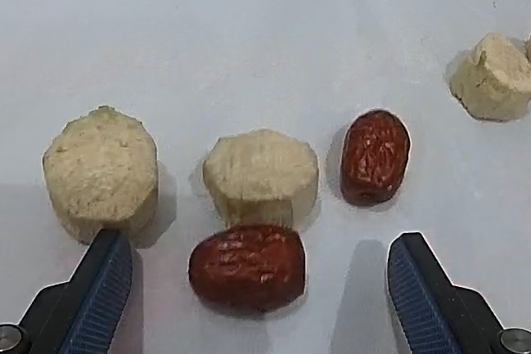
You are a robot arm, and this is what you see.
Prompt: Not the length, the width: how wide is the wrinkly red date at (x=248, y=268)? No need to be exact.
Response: 27 mm.

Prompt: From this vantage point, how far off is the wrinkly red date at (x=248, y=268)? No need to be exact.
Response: 110 mm.

